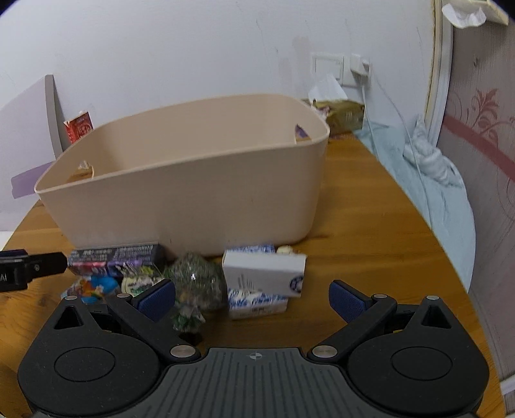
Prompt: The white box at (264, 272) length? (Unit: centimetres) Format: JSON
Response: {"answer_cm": 5.8}

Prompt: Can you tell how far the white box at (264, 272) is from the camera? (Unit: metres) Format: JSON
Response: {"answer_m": 0.167}

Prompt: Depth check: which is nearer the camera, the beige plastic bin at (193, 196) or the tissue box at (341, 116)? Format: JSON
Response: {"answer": "beige plastic bin"}

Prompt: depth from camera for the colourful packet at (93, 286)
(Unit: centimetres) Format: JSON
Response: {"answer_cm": 19.1}

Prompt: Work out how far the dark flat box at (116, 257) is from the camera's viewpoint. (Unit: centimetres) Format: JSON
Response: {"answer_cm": 18.8}

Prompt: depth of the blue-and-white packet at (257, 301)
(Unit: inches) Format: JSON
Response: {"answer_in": 7.1}

